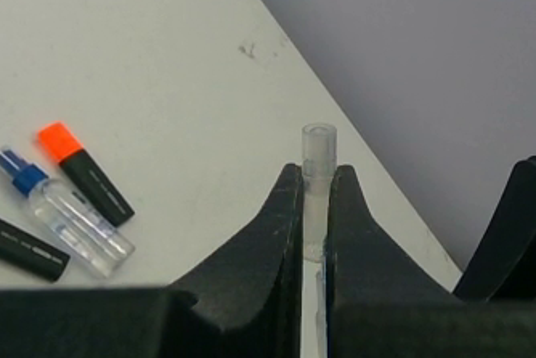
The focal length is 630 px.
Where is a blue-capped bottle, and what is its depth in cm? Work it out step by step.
Location: (53, 201)
Endpoints: (44, 224), (75, 192)
Size in pixels = √((75 - 44)² + (224 - 192)²) = 45 px
Real size ≈ 3.3 cm
Distance = focal length · real size / size in pixels = 630 · 3.3 / 45 = 46.2 cm
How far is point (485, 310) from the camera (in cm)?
3.5
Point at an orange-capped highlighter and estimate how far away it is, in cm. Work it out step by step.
Location: (56, 137)
Endpoints: (46, 127), (125, 221)
Size in pixels = √((125 - 46)² + (221 - 127)²) = 123 px
Real size ≈ 10.5 cm
Distance = focal length · real size / size in pixels = 630 · 10.5 / 123 = 53.8 cm
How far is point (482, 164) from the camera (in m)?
0.811
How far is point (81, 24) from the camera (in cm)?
65.0
